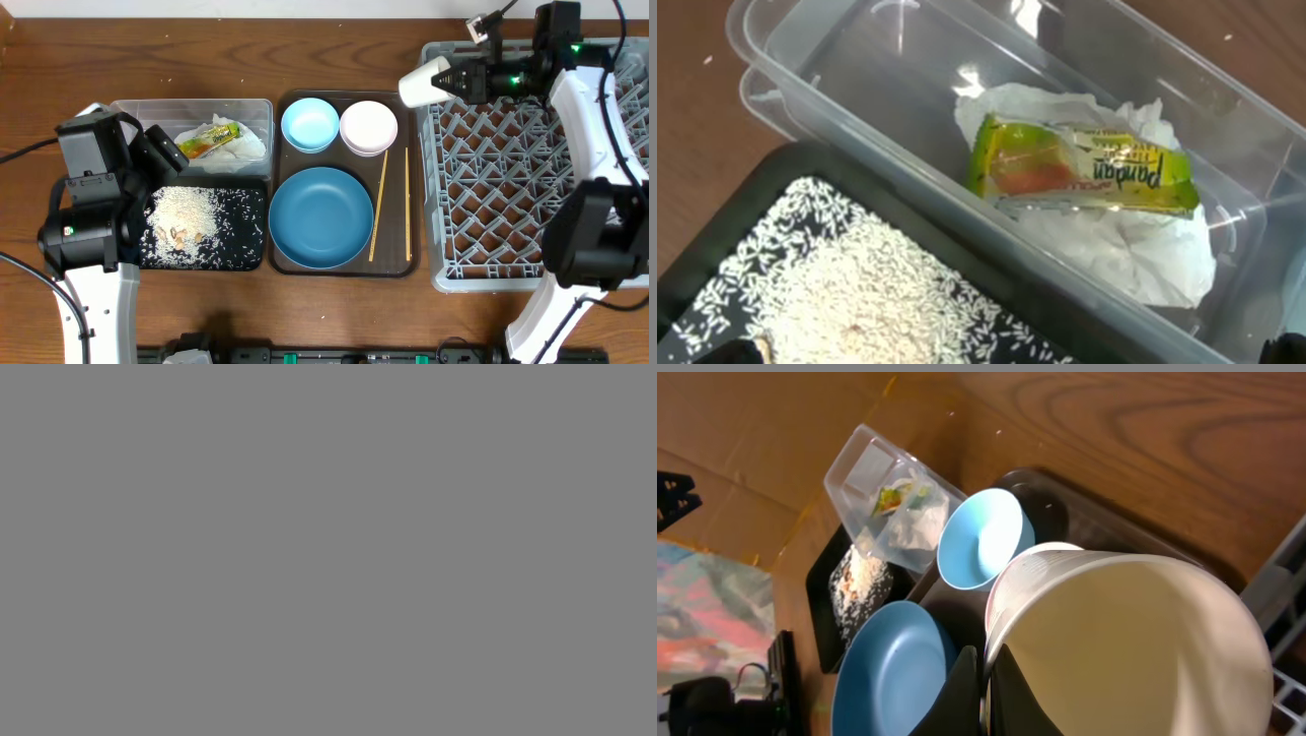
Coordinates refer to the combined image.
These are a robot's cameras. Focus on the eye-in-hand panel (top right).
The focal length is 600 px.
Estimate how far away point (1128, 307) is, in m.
0.297
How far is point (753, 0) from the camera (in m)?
0.269
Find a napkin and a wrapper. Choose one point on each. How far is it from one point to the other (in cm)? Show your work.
Napkin: pixel (1156, 240), depth ≈ 36.0 cm
Wrapper: pixel (1084, 169), depth ≈ 35.0 cm
Gap across the image ≈ 6.1 cm
Depth gap = 36.0 − 35.0 = 1.0 cm
Straight-line distance = √(gap across the image² + depth gap²) = √(6.1² + 1.0²) = 6.2 cm
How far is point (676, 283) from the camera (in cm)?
31.7
